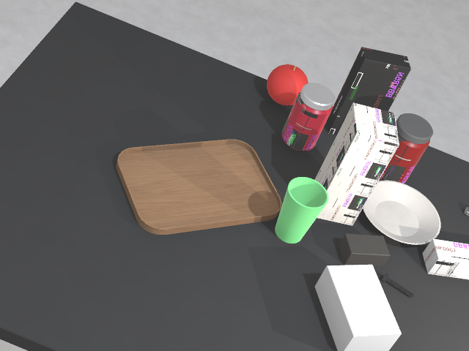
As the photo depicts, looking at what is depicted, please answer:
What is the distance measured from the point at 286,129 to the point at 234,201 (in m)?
0.20

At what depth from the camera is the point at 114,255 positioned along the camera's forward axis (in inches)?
46.42

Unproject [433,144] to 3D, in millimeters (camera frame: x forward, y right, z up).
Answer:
(2877, 702, 110)

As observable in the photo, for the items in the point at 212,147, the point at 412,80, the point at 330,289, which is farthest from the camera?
the point at 412,80

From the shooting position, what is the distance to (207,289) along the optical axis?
118.3cm

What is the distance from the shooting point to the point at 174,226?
4.085 feet

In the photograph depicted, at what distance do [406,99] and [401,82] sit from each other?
163.5 centimetres

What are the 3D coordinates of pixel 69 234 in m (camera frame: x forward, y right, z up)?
(1.184, -0.239, -0.086)

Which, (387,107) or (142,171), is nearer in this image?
(142,171)

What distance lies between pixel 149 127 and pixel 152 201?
172 mm

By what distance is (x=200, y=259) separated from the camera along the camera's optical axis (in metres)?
1.22

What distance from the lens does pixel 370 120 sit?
124.6 cm

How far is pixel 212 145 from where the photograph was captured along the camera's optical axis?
1395mm

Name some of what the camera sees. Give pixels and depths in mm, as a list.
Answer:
- box [369, 84]: 1428 mm
- cup [297, 213]: 1233 mm

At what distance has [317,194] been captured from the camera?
4.160ft

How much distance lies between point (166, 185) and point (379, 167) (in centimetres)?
33.5

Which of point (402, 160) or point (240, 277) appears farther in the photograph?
point (402, 160)

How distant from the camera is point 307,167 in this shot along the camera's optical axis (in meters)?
1.43
